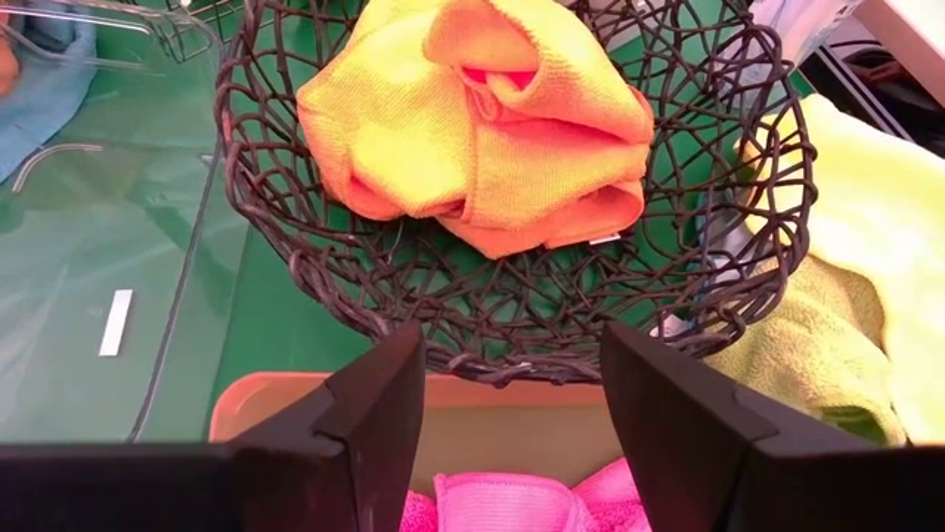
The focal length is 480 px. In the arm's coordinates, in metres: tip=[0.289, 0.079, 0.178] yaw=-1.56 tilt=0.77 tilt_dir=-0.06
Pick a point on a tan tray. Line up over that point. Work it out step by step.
Tan tray: at (488, 414)
Going straight down, the gripper lands at: (464, 423)
Offset right in the picture: about 0.015 m
Offset up in the picture: about 0.005 m
Picture right, in the arm's axes = (cos(yaw), sin(yaw)) = (cos(-1.56), sin(-1.56)) = (0.011, -1.000)
Picture up, in the arm's axes = (-sin(yaw), cos(yaw)) = (1.000, 0.011)
Move = offset right * picture right + offset up * picture up = 0.015 * (0.011, -1.000) + 0.005 * (1.000, 0.011) = (0.005, -0.015) m
Target = tip + move = (0.289, 0.079) + (0.005, -0.015) = (0.294, 0.064) m
Length of the move = sqrt(0.005^2 + (-0.015)^2) = 0.016 m
Lined up already (within 0.02 m)? 0.016 < 0.02, so yes
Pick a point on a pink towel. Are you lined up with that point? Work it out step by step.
Pink towel: at (517, 504)
Going straight down, the gripper lands at: (464, 423)
Offset right in the picture: about 0.028 m
Offset up in the picture: about -0.043 m
Picture right, in the arm's axes = (cos(yaw), sin(yaw)) = (cos(-1.56), sin(-1.56)) = (0.011, -1.000)
Picture up, in the arm's axes = (-sin(yaw), cos(yaw)) = (1.000, 0.011)
Move = offset right * picture right + offset up * picture up = 0.028 * (0.011, -1.000) + (-0.043) * (1.000, 0.011) = (-0.043, -0.028) m
Target = tip + move = (0.289, 0.079) + (-0.043, -0.028) = (0.246, 0.051) m
Length of the move = sqrt((-0.043)^2 + (-0.028)^2) = 0.051 m
Lined up (within 0.02 m)? 0.051 >= 0.02, so no
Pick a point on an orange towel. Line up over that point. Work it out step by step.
Orange towel: at (473, 118)
Going straight down, the gripper lands at: (464, 423)
Offset right in the picture: about -0.002 m
Offset up in the picture: about 0.146 m
Picture right, in the arm's axes = (cos(yaw), sin(yaw)) = (cos(-1.56), sin(-1.56)) = (0.011, -1.000)
Picture up, in the arm's axes = (-sin(yaw), cos(yaw)) = (1.000, 0.011)
Move = offset right * picture right + offset up * picture up = -0.002 * (0.011, -1.000) + 0.146 * (1.000, 0.011) = (0.146, 0.004) m
Target = tip + move = (0.289, 0.079) + (0.146, 0.004) = (0.435, 0.083) m
Length of the move = sqrt(0.146^2 + 0.004^2) = 0.146 m
Lined up already (within 0.02 m)? 0.146 >= 0.02, so no
